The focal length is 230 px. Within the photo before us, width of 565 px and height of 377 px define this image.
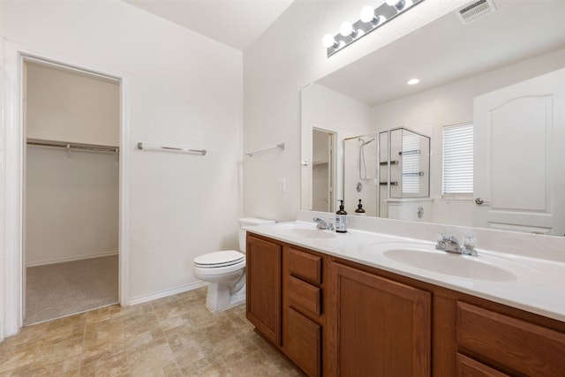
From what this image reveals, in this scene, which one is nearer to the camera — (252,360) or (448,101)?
(448,101)

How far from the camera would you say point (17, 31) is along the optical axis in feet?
5.54

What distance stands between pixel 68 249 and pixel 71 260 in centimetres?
16

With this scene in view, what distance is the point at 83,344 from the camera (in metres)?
1.56

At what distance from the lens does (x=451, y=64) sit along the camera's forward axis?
1.17 m

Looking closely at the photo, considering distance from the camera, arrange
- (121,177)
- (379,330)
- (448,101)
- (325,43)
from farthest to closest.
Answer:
(121,177) → (325,43) → (448,101) → (379,330)

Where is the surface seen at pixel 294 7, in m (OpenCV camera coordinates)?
(0.11, -1.64, 2.08)

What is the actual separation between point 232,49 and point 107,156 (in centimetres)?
254

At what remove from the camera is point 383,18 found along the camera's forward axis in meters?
1.41

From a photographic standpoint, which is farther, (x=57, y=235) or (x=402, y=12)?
(x=57, y=235)

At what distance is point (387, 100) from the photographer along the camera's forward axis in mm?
1422

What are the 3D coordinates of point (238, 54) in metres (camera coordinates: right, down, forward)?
(-0.54, -1.66, 2.83)

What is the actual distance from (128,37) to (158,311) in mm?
2501

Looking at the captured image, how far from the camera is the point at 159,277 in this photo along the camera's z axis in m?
2.28

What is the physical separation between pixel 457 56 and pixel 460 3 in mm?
228

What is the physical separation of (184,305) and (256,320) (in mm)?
932

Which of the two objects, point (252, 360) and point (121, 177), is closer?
point (252, 360)

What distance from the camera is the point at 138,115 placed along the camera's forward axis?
2160 mm

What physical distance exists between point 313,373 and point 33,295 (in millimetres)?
2787

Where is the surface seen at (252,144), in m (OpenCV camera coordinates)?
(-0.34, -0.51, 2.65)

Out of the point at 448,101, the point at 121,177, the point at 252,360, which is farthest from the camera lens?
the point at 121,177

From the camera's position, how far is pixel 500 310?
0.60 meters

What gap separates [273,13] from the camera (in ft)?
7.25
